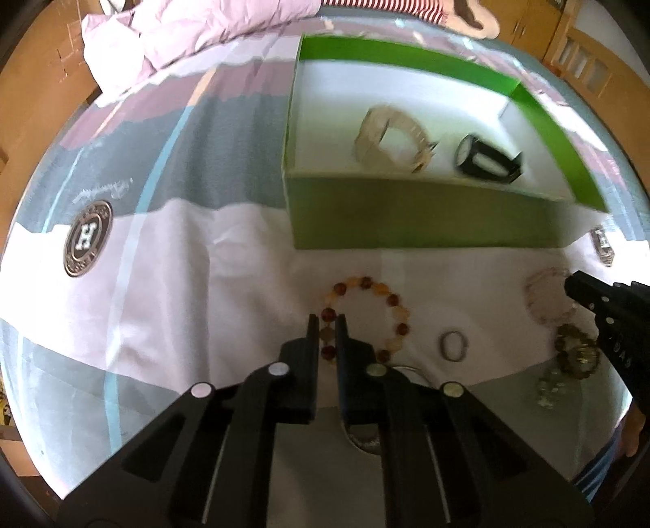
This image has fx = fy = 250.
I want the one farther from the camera, point [152, 307] or point [401, 59].
Point [401, 59] is deeper.
Let me know the depth of point [395, 350]. (Unit: cm) No need to be exact.
About 14cm from the camera.
Camera-to-point [280, 133] range (cm)? No need to be exact.
Roughly 20cm from the viewpoint.
Do you think point [345, 388] or point [177, 252] is closer to the camera?
That's point [345, 388].
Range to point [415, 141] (cm)? No need to be exact.
Roughly 19cm.
Any idea how far point [152, 307] is from point [280, 133] (cm)? No need to be exact.
Around 18cm, point to point.
